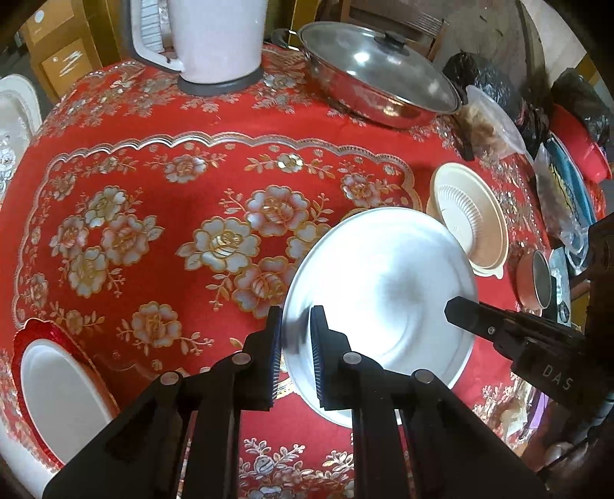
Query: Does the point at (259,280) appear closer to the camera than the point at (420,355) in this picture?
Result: no
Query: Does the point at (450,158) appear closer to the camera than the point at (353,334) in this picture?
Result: no
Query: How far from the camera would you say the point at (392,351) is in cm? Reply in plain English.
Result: About 14.5 cm from the camera.
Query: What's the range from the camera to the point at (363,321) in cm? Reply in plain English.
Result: Close to 14.5 cm.
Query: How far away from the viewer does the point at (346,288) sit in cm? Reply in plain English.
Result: I'd estimate 13.8 cm.
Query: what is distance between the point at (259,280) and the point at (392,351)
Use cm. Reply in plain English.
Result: Roughly 12.7 cm.
